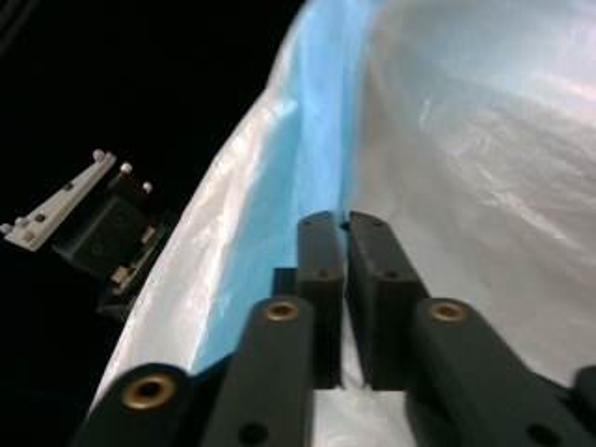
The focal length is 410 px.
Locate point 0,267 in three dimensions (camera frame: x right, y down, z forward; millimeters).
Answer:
(-692, 102, 944)

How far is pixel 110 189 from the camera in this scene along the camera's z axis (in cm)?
22.3

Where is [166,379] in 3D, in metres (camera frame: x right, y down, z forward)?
(-0.019, 0.022, 0.057)

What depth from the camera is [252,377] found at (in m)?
0.058

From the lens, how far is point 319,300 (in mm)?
79

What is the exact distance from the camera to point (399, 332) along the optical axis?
0.257 ft

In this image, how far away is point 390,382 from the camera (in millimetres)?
80

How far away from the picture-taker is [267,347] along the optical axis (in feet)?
0.205

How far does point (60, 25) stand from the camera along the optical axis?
79.8 cm

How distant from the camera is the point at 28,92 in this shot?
0.811m

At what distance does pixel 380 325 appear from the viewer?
7.9cm

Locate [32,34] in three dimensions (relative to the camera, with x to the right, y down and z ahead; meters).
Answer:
(-0.510, -0.364, 0.779)
